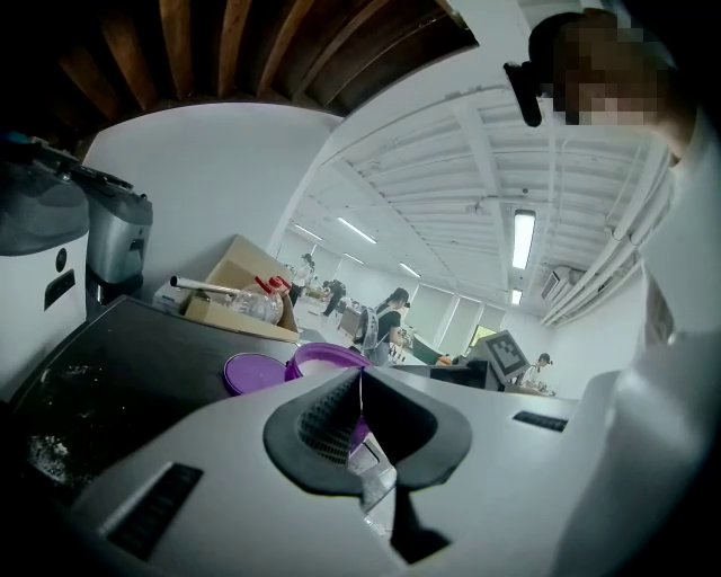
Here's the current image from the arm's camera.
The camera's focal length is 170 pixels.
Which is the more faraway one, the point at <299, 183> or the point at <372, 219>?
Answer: Probably the point at <372, 219>.
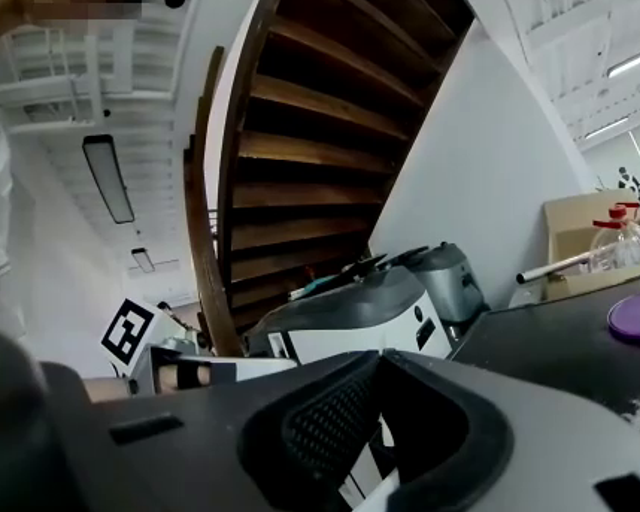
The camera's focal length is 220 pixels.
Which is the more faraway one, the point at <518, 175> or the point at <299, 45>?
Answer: Probably the point at <518, 175>.
